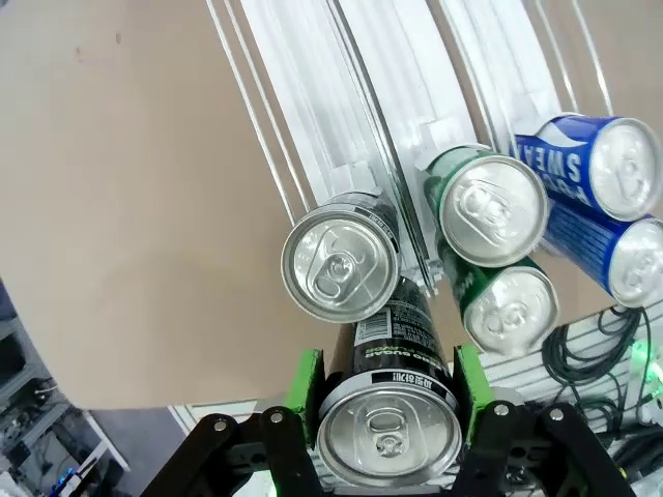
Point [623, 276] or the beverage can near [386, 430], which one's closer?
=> the beverage can near [386, 430]
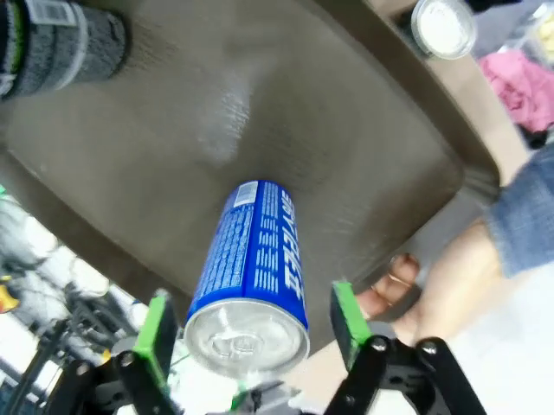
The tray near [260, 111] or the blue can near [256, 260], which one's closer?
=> the blue can
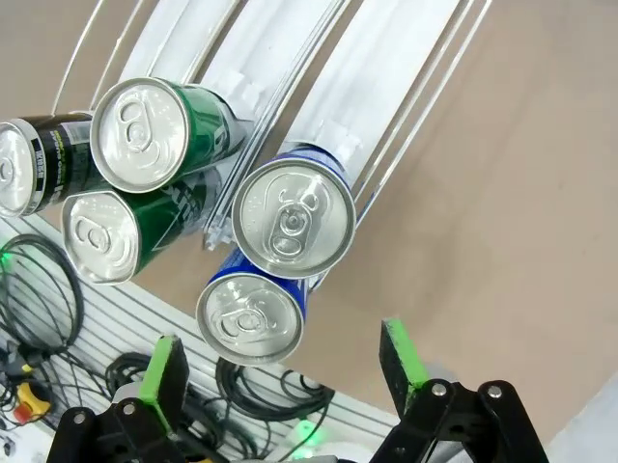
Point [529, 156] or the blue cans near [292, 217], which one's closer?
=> the blue cans near [292, 217]
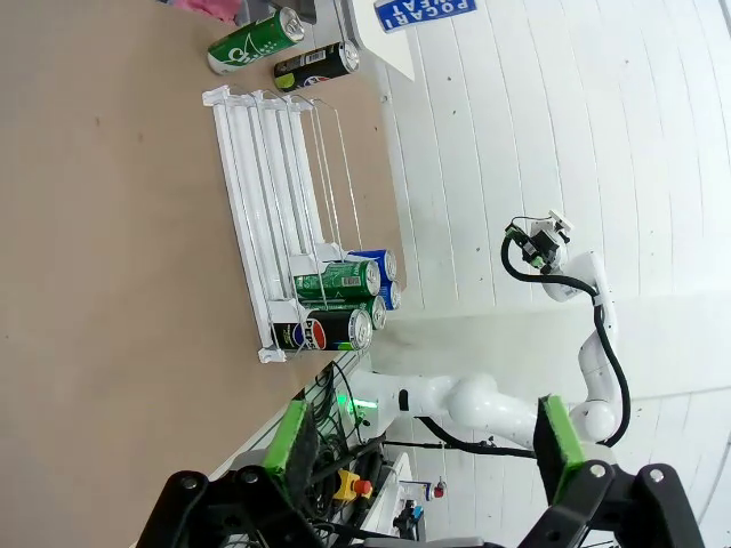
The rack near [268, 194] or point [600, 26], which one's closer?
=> the rack near [268, 194]
